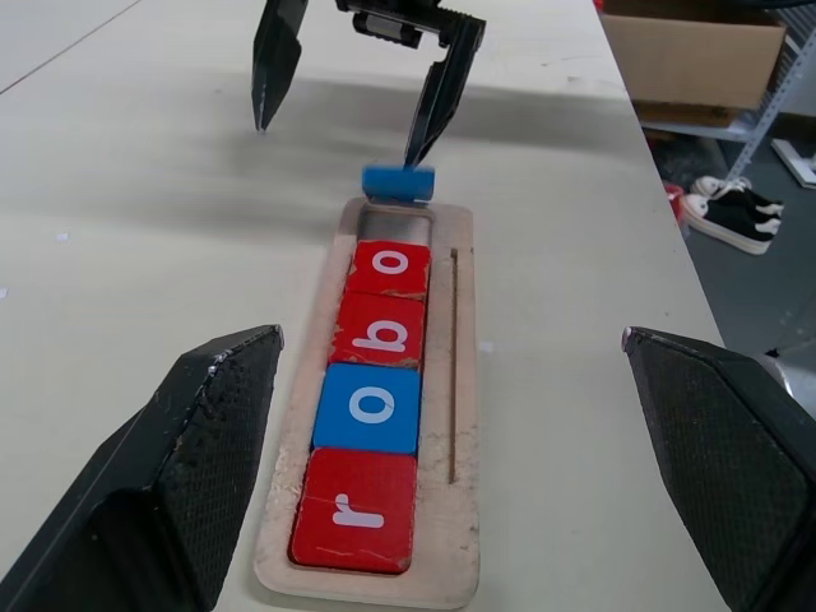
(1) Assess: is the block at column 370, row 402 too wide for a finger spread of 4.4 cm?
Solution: No
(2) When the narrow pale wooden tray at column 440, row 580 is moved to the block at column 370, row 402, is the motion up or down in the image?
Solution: Up
